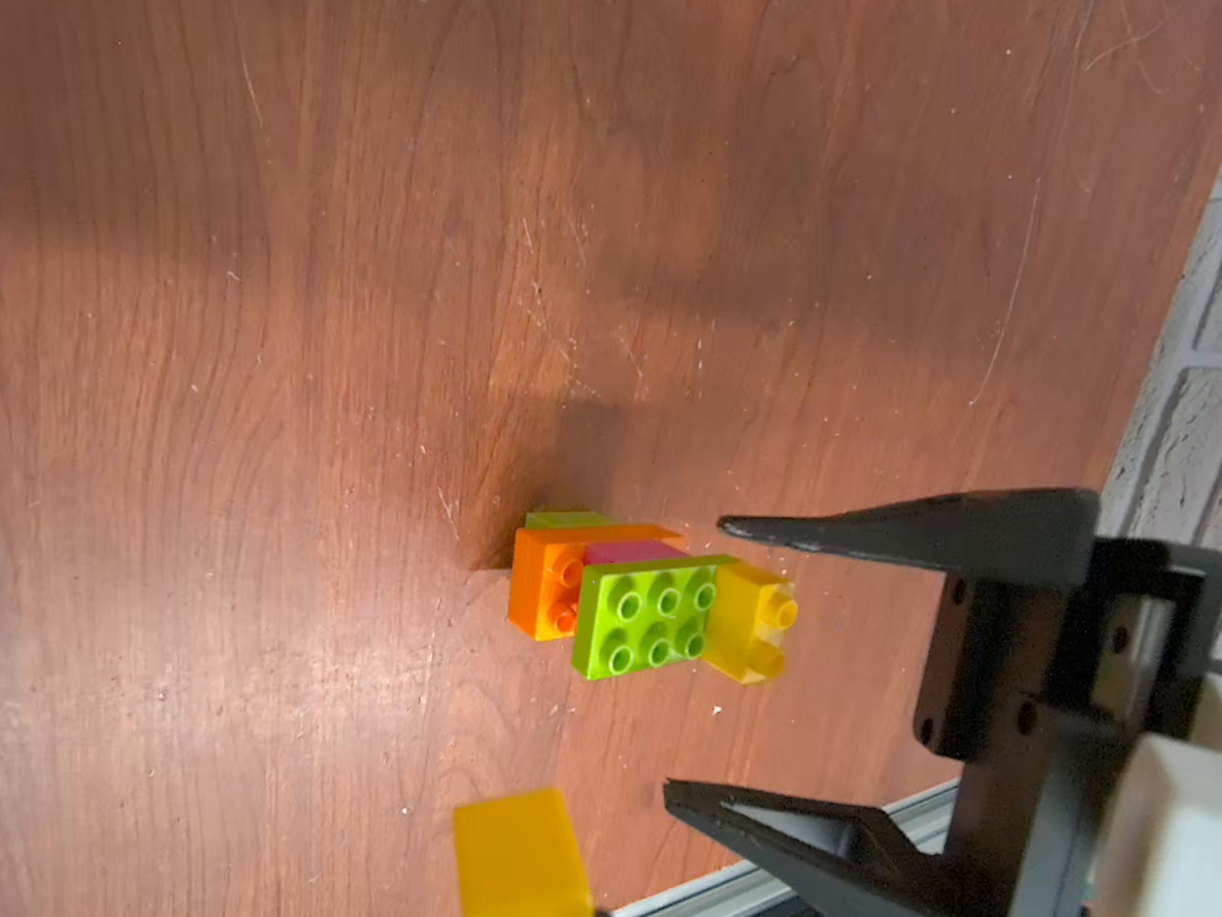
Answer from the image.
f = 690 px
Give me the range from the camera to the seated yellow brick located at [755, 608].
224 millimeters.

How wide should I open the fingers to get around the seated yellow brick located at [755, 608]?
25 millimeters.

